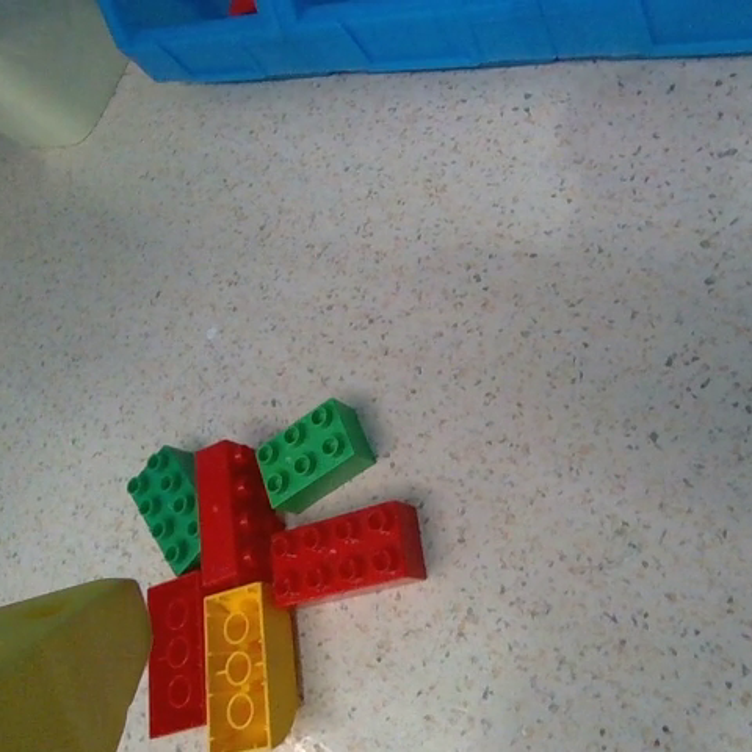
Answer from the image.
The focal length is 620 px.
Q1. I'm curious, is the green brick at (321, 450) narrower than 2 cm? True or false?
A1. false

Q2. Toward which side of the image, left or right, must the yellow brick at (253, 688) move to be horizontally centred?
A2. right

Q3. Compared to the yellow brick at (253, 688), which way vertically is the green brick at (321, 450) in the image, down or up?
A3. up

